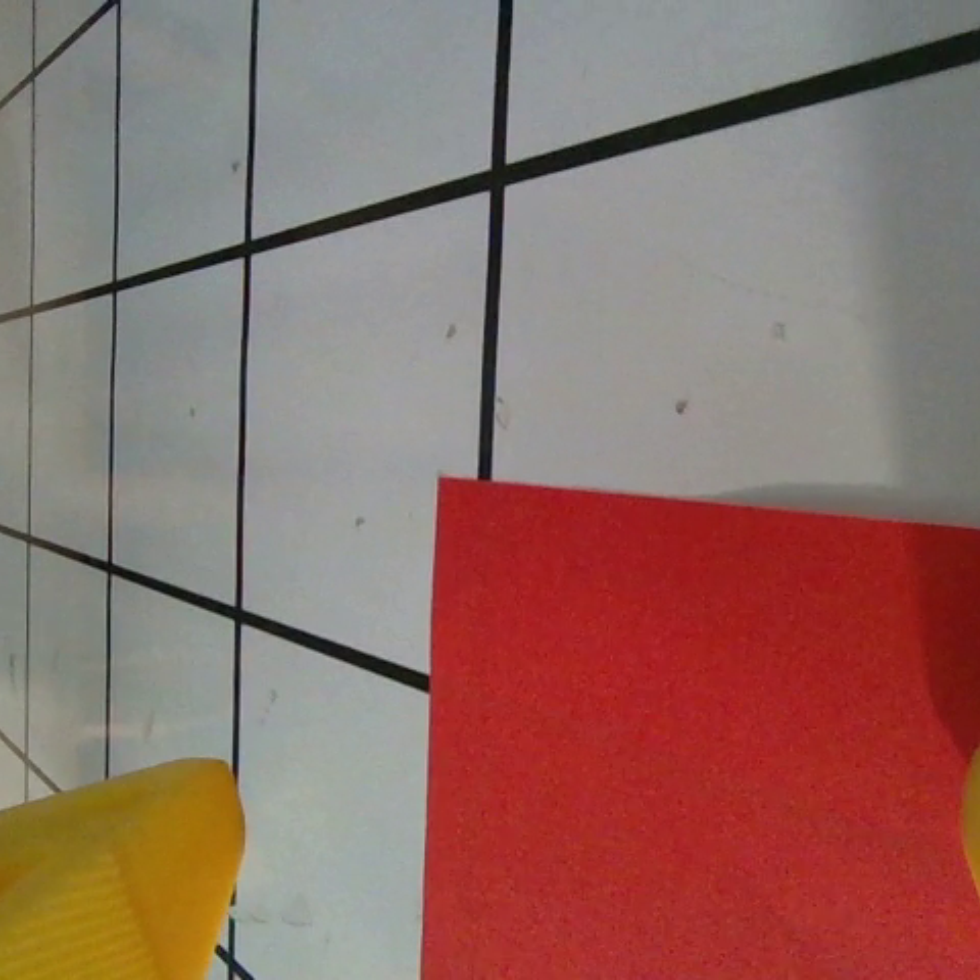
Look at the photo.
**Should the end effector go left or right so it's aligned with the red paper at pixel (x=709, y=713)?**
right

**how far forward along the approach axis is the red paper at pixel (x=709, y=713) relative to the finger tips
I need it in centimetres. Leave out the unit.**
2.6

